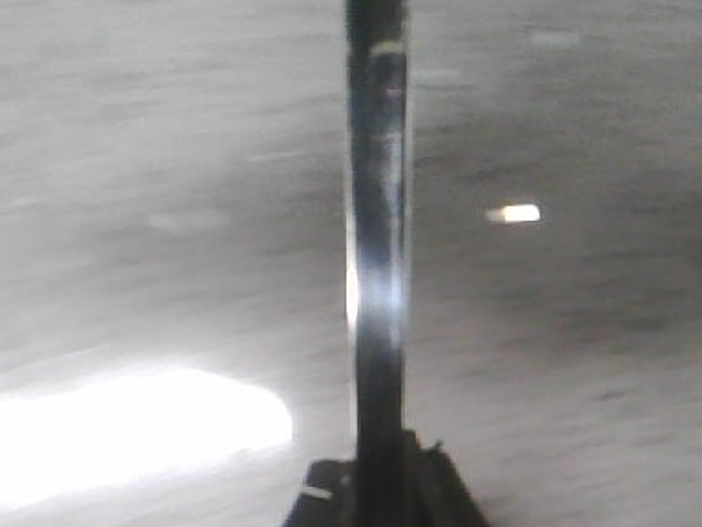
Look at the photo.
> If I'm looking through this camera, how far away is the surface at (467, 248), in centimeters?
19.3 centimeters.
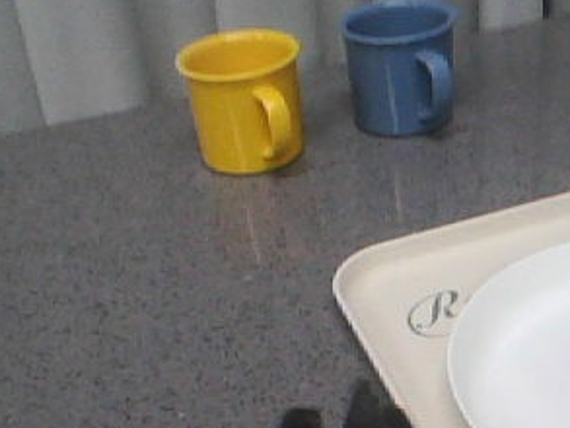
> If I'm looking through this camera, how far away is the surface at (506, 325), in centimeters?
42.0 centimeters.
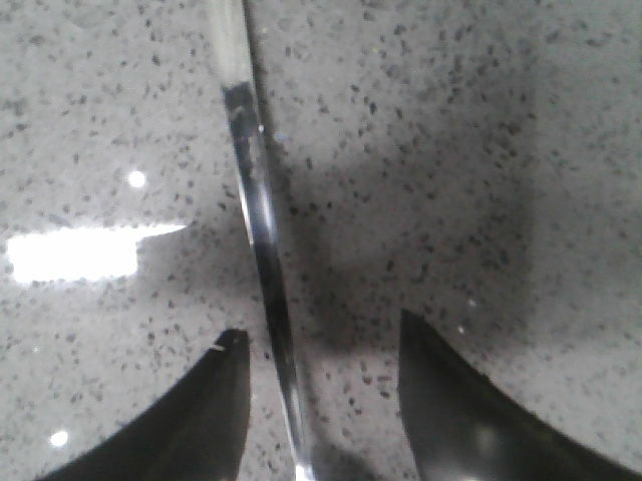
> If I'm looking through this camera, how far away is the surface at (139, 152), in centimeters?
12.8 centimeters.
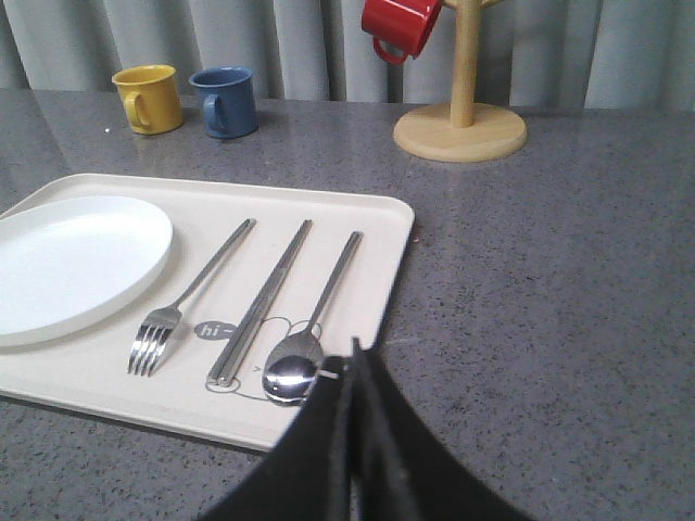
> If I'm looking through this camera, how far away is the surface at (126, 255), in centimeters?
44.1 centimeters.
